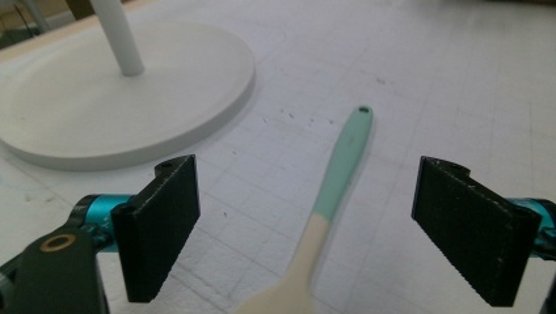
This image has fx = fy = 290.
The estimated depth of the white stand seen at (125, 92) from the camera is 8.9 inches.
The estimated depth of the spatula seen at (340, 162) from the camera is 7.3 inches.
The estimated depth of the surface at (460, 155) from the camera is 7.5 inches.
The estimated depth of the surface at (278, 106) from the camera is 9.0 inches.
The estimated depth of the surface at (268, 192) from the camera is 6.7 inches.
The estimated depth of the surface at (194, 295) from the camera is 5.2 inches.
